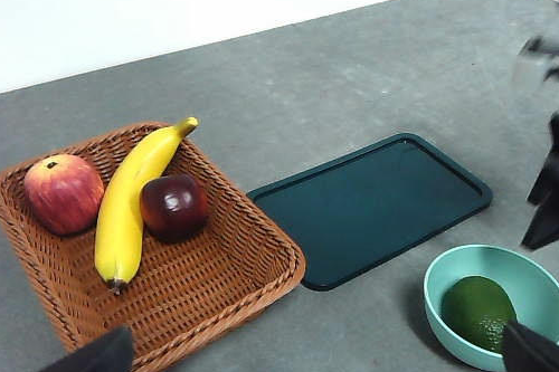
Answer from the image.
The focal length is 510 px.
Question: Would lining up on the red apple at (63, 187) mean heading right? Write 1 for yes and 0 for no.
Answer: 0

Question: What is the distance that the fingertips are from the teal bowl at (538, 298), in metres? Tell me briefly.
Answer: 0.381 m in a straight line.

Question: Please say distance from gripper finger tip until the banana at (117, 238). Report lengths in metres. Tell me briefly.
Answer: 0.393 m, roughly.

Question: How far in the gripper's pointing direction does the red apple at (63, 187) lie beyond the fingertips, in metres? Tell me briefly.
Answer: Around 0.353 m to go.

